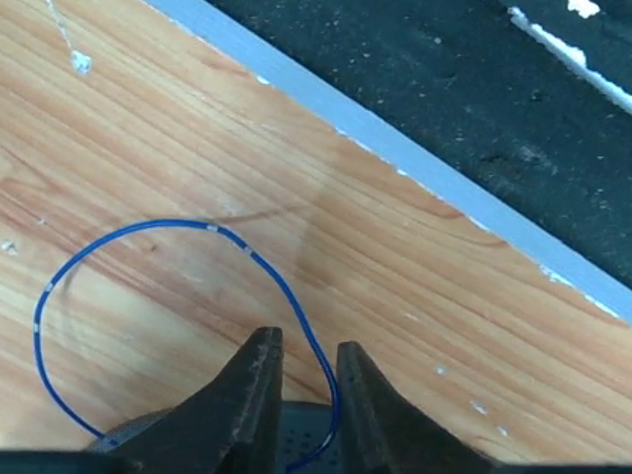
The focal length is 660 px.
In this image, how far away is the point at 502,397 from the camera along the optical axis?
0.555ft

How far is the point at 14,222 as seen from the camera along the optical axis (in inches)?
6.43

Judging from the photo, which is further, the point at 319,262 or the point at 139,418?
the point at 139,418

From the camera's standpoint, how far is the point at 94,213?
0.158 meters

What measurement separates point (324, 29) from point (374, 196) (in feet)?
0.121

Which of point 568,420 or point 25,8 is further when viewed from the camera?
point 568,420

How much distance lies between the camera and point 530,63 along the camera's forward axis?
0.450 feet

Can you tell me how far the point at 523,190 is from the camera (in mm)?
154

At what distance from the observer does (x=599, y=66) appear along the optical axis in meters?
0.121

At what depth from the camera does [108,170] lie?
15.1cm

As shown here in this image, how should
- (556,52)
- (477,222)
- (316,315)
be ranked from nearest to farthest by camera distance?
(556,52), (477,222), (316,315)

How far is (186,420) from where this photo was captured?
0.297 ft

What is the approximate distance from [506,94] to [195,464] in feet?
0.345

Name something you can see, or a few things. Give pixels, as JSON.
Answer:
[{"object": "blue cable", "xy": [157, 224]}]

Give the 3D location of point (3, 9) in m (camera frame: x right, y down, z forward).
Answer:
(-0.063, -0.046, 0.133)

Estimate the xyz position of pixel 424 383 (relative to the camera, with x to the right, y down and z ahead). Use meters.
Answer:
(0.028, 0.038, 0.171)

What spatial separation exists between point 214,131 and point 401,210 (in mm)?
44

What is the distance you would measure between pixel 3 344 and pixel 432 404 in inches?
4.87
